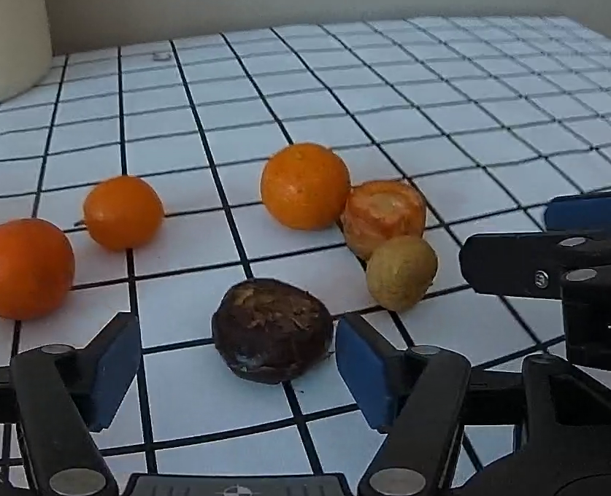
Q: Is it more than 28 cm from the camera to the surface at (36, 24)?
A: Yes.
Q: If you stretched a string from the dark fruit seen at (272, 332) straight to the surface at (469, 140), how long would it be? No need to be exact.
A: I'd say 21 cm.
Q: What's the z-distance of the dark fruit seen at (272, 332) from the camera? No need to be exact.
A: Approximately 17 cm.
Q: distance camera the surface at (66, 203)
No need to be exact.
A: The surface at (66, 203) sits about 26 cm away.
